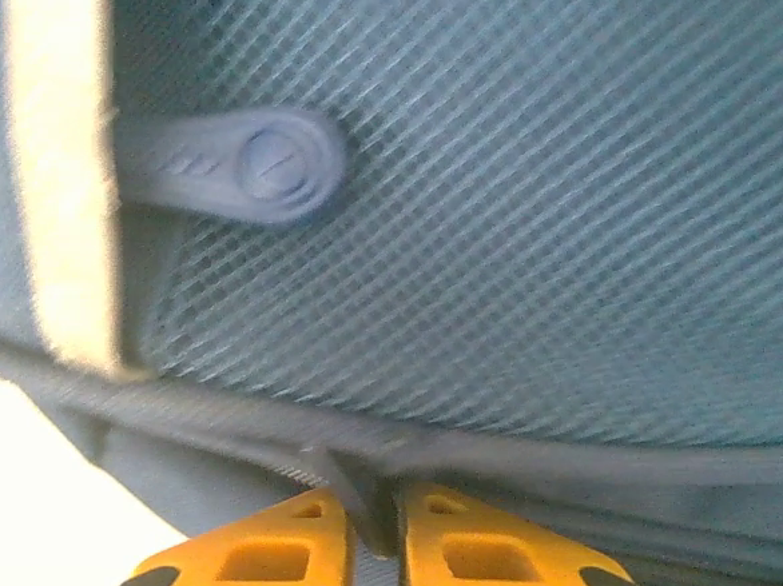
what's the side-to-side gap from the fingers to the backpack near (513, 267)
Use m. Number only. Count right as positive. +0.015
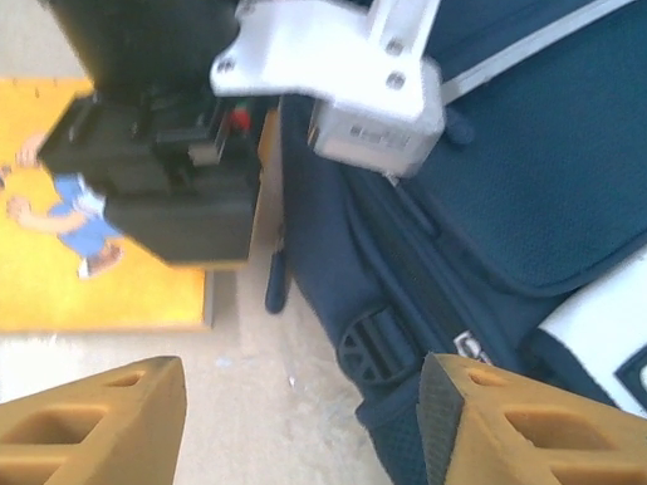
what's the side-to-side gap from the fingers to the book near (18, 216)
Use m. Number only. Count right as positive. -0.153
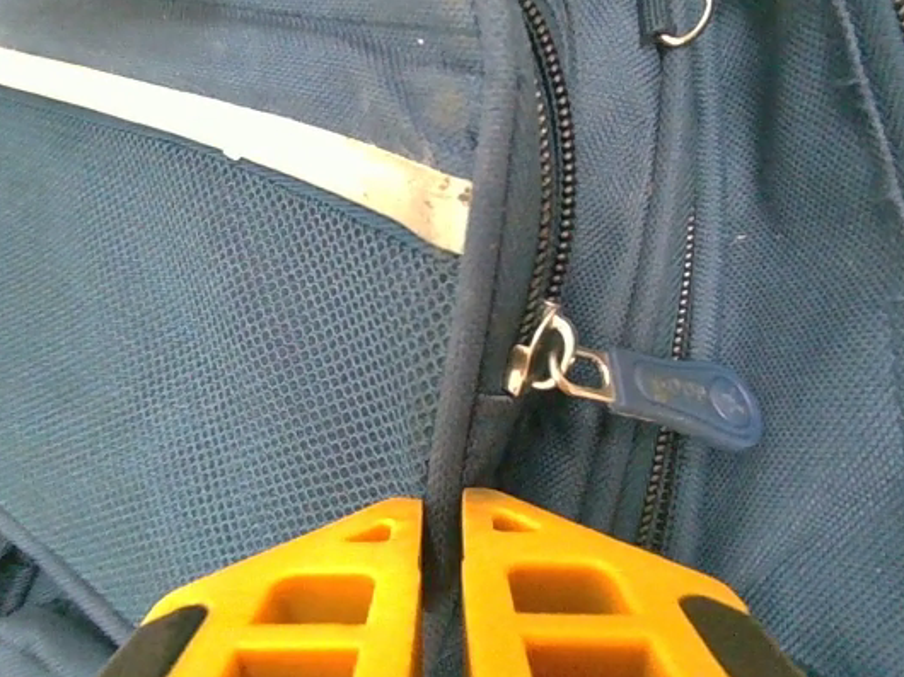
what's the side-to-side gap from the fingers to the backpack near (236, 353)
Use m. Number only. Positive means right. -0.037
